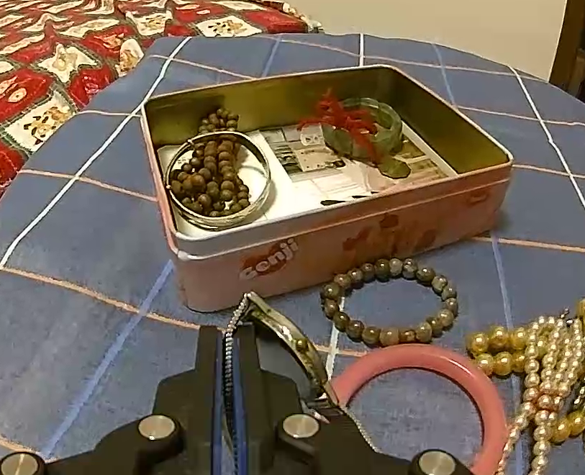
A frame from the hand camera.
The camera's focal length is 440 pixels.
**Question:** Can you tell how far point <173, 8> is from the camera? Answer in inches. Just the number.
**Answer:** 22.7

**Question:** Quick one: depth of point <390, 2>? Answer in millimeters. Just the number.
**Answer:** 1323

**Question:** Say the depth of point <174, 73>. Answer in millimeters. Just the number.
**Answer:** 384

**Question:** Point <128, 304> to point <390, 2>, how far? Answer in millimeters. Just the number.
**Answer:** 1450

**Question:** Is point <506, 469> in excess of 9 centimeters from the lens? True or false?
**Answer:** True.

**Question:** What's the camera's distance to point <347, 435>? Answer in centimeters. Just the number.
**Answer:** 7.7

